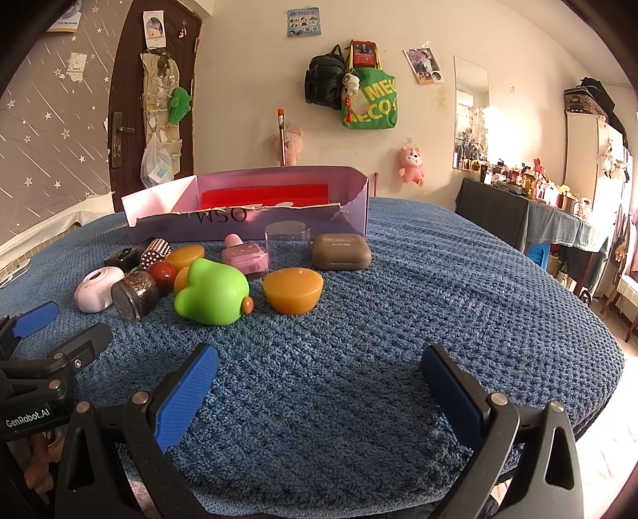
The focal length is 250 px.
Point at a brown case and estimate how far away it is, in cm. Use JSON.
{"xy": [341, 252], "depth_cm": 19.3}
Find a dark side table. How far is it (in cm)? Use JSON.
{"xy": [518, 215], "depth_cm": 87.0}
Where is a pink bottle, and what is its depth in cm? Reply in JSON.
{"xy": [245, 255], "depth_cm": 18.1}
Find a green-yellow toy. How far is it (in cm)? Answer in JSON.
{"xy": [211, 292], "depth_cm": 12.1}
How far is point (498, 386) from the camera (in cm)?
8.8
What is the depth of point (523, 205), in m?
0.825
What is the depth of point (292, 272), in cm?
15.8
